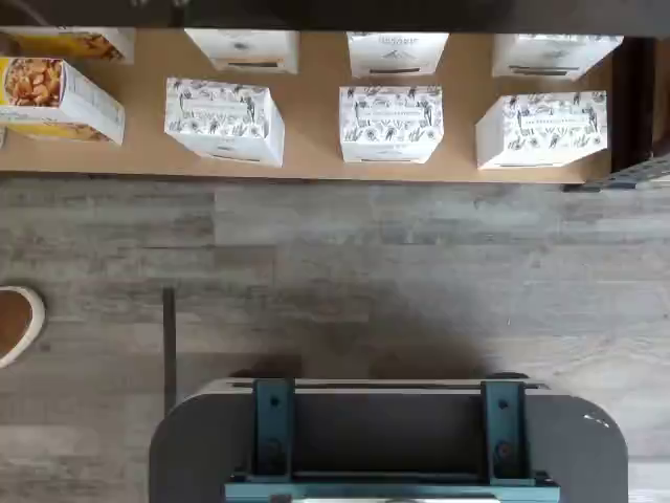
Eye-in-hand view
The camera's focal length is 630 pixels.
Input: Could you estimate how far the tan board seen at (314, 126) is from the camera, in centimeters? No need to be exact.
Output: Approx. 92 cm.
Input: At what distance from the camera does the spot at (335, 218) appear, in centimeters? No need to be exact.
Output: Approx. 100 cm.
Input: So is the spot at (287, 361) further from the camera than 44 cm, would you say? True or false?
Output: True.
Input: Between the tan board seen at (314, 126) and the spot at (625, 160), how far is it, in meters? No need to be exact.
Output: Approx. 0.44 m.
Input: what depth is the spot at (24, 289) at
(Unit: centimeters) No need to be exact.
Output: Approx. 99 cm.
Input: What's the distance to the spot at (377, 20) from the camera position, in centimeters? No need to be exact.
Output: Approx. 33 cm.
